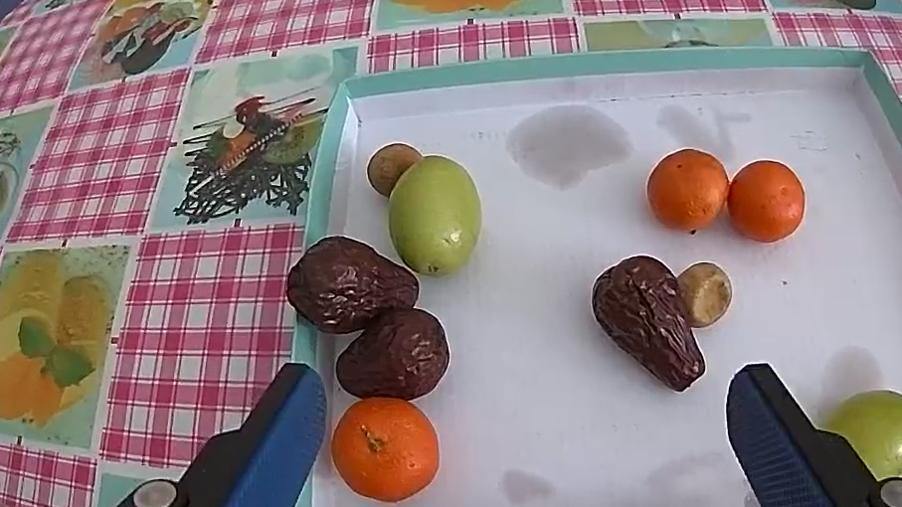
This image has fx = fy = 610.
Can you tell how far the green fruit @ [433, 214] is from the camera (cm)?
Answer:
24
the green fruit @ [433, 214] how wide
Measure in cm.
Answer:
4
